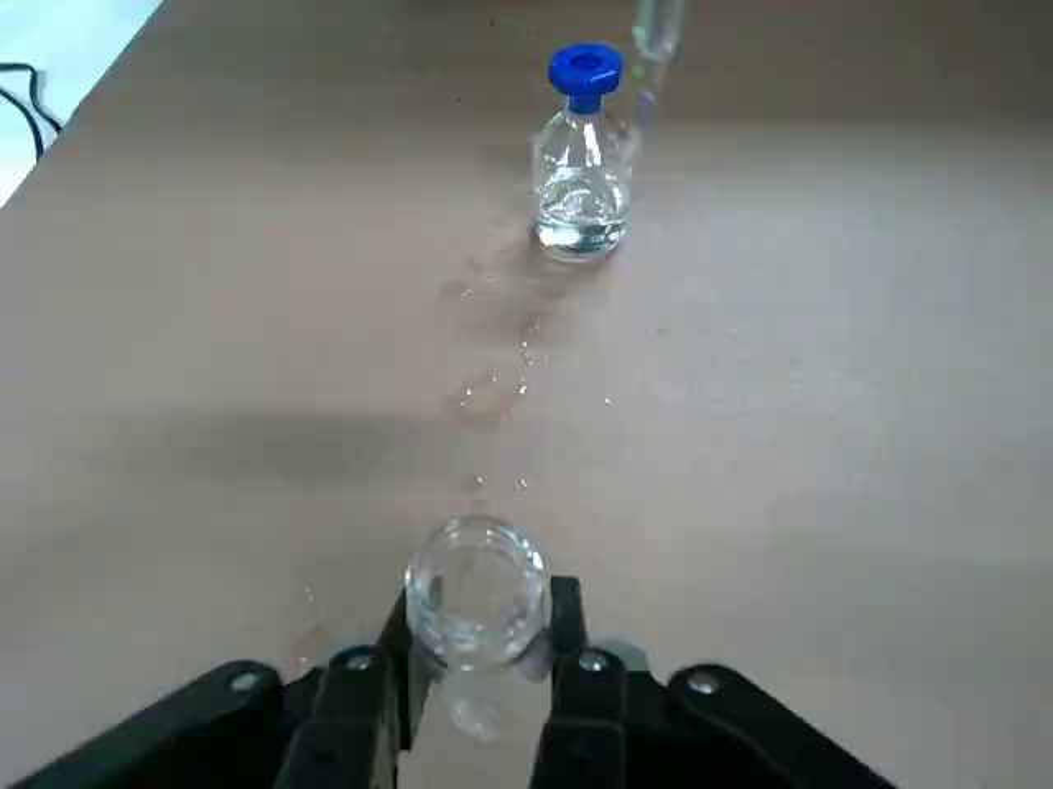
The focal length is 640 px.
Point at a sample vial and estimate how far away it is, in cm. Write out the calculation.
Location: (477, 579)
Edges: (442, 692), (504, 522)
Apparent span = sqrt((504 - 442)^2 + (692 - 522)^2) = 181 px
Physical span ≈ 4.1 cm
Depth = focal length * physical span / apparent span = 640 * 4.1 / 181 = 14.5 cm
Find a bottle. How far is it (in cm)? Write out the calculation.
Location: (579, 165)
Edges: (576, 45), (584, 260)
Apparent span = sqrt((584 - 576)^2 + (260 - 45)^2) = 215 px
Physical span ≈ 11.5 cm
Depth = focal length * physical span / apparent span = 640 * 11.5 / 215 = 34.2 cm
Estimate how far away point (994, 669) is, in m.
0.250
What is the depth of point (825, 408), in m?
0.321
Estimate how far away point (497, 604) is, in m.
0.142
